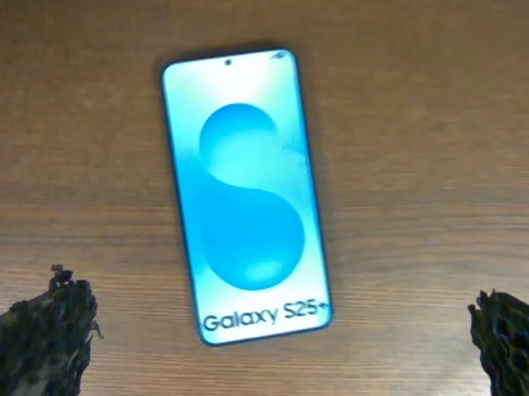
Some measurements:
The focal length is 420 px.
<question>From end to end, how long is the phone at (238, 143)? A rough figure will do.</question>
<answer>~16 cm.</answer>
